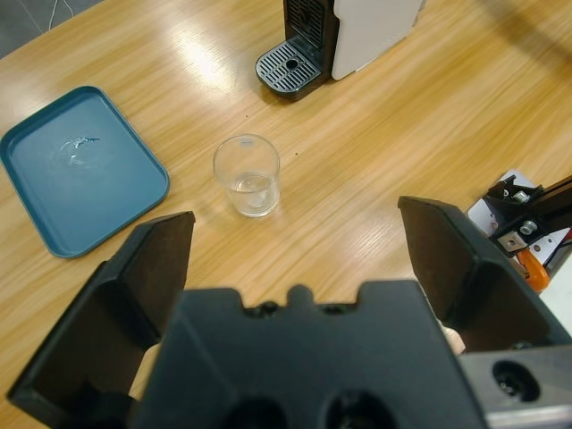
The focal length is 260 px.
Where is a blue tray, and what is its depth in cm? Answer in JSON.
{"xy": [84, 174], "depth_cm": 36.6}
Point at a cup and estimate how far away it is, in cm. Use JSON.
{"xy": [245, 161], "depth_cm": 35.1}
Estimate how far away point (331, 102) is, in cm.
41.0
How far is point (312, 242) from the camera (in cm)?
34.8
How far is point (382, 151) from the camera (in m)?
0.39
